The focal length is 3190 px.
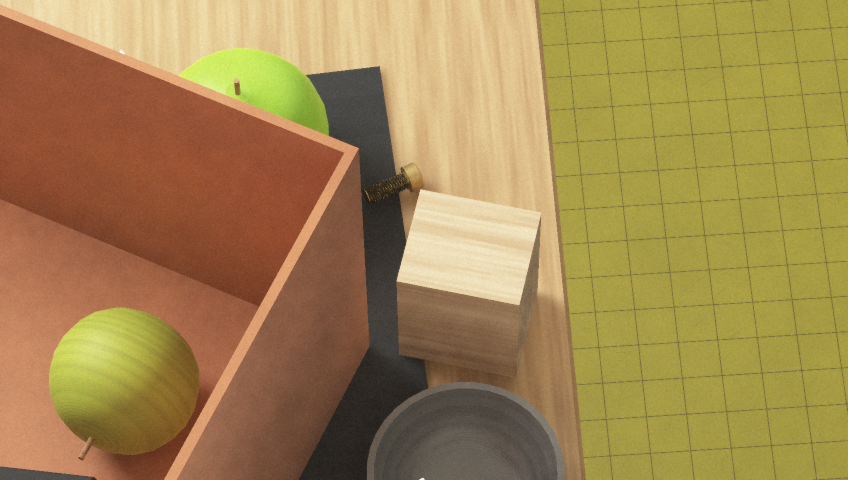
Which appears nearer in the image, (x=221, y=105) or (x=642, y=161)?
(x=221, y=105)

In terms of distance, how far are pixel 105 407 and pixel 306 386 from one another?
83 mm

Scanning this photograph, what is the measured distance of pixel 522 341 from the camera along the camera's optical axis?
1.37 meters

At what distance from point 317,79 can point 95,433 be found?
21.8 cm

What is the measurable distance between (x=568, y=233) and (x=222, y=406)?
123.6 centimetres

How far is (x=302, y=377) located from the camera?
129.0cm

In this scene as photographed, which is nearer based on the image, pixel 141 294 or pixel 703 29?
pixel 141 294

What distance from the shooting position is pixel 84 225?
4.590ft

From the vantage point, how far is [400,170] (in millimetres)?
1427

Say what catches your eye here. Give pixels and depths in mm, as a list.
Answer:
- block [468,283]: 1320 mm

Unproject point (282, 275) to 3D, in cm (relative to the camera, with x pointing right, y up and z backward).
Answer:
(-5.3, -1.3, -120.7)

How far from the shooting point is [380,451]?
1.33m

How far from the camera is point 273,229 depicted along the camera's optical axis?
1318 mm

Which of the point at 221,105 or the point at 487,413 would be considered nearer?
the point at 221,105

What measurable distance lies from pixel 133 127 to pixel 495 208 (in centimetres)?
15.7

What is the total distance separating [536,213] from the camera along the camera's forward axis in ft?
4.38

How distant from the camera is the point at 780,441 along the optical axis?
7.628ft

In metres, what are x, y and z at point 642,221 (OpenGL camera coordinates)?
(0.165, 0.014, -2.413)
